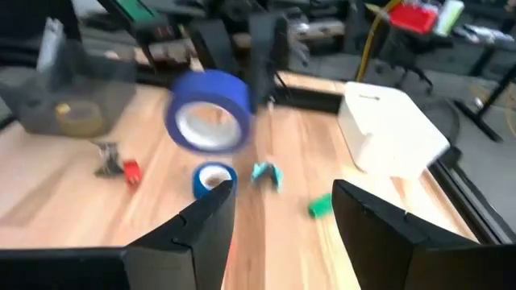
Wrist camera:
lateral and vertical TCP move to the blue tape roll seen at (x=212, y=87): 41 mm to the left, 33 mm up
the blue tape roll seen at (x=212, y=87) depth (from camera): 158 mm
